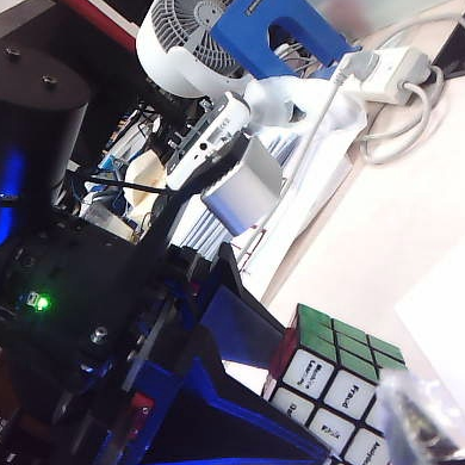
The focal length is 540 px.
how much further forward from the fingertips to the cube at (326,366)
91 mm.
How should I move, left or right, to get my gripper in line with the cube at (326,366)?
Right.
